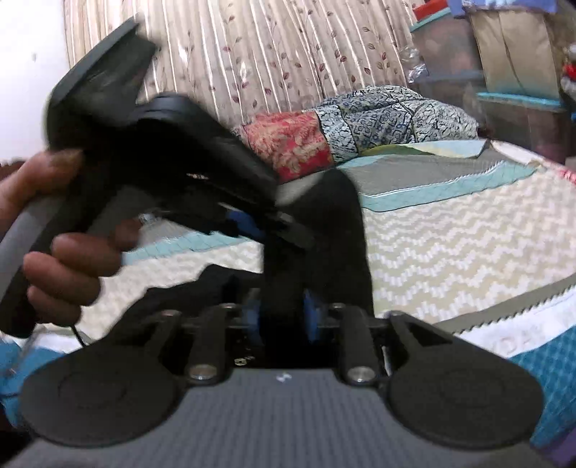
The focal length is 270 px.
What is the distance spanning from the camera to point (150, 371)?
0.05m

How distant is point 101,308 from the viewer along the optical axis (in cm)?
41.0

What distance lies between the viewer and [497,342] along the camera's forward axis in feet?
0.52

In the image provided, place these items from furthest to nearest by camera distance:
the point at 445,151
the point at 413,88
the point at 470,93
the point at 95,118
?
the point at 413,88, the point at 470,93, the point at 445,151, the point at 95,118

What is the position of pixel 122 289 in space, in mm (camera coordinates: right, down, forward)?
(-321, 109, 459)

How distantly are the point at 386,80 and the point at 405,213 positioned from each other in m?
1.17

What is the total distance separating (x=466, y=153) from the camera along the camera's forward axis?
0.55 meters

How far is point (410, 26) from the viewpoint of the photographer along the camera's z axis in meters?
1.01

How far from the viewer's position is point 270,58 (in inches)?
46.33

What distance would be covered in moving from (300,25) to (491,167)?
118.5 centimetres

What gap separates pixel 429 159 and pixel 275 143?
43.1 cm

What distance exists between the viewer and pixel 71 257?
0.10m

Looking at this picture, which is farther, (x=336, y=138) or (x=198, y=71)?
(x=198, y=71)

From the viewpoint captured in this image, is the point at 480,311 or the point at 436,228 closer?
the point at 480,311

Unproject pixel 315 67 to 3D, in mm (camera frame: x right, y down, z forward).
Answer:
(155, -863, 1198)

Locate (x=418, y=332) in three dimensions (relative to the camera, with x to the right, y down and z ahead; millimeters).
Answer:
(44, 32, 77)

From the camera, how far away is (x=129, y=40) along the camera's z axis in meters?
0.10

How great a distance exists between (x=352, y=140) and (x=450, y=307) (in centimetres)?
63.3

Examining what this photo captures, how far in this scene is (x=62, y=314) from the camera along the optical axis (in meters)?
0.10

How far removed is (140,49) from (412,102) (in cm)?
87.2

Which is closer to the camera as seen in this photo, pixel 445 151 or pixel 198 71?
pixel 445 151

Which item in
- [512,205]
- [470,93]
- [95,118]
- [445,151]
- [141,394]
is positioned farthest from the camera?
[470,93]

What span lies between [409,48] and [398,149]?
88.1 centimetres
